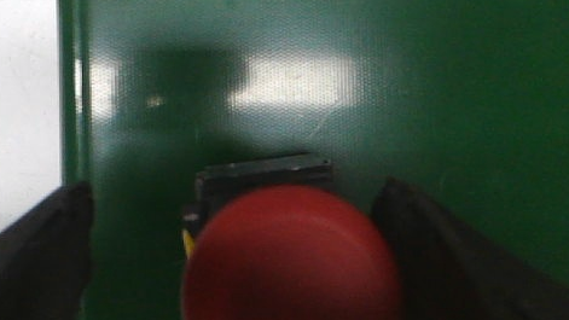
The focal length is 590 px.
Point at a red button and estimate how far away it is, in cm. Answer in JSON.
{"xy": [292, 289], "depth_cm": 10.1}
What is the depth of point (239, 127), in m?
0.176
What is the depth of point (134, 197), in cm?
17.4
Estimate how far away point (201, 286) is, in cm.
10.3
